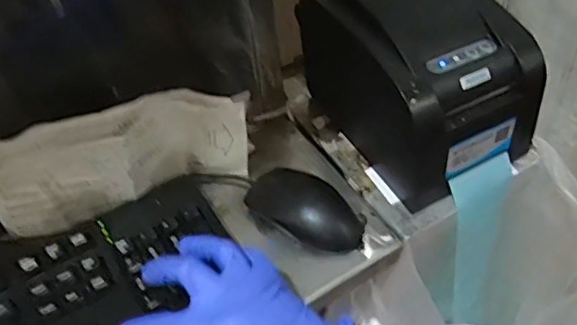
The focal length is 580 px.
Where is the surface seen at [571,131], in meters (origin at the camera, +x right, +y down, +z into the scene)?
(0.362, -0.039, 0.689)

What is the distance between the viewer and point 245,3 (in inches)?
20.97

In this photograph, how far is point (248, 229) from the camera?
0.545m

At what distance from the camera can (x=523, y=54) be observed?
493 mm

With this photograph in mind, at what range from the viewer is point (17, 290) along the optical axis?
19.17 inches

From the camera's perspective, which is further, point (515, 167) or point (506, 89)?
point (515, 167)

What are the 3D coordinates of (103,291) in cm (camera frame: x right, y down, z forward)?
(-13.9, 9.8, 48.2)

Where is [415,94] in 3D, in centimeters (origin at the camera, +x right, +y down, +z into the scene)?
(10.3, -5.5, 45.8)

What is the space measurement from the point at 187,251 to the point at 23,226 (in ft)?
0.531

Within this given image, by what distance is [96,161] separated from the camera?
49.4cm

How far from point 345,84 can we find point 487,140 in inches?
5.78

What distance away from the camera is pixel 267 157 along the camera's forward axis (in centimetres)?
59.3

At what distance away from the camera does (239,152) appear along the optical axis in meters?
0.557

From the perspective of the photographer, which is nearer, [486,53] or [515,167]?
[486,53]

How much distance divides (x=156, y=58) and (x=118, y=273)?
0.297 meters

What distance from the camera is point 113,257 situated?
49.9cm

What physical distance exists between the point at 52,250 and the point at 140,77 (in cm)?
25.0

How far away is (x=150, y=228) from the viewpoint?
0.513 meters

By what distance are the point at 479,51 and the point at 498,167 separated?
129 mm

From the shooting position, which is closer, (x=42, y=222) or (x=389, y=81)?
(x=389, y=81)

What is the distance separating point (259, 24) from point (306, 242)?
0.676 feet
